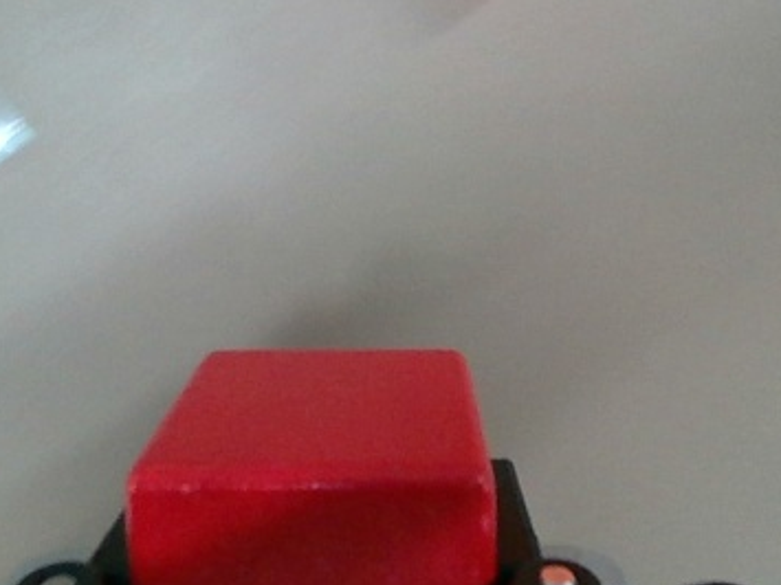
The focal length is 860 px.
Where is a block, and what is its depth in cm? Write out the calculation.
Position in the image: (311, 491)
Endpoints: (128, 524), (493, 524)
Apparent span = 493 - 128 = 365 px
Physical span ≈ 5.0 cm
Depth = focal length · physical span / apparent span = 860 · 5.0 / 365 = 11.8 cm
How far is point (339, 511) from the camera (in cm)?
11.3
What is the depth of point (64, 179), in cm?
31.9
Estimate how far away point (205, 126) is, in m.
0.329
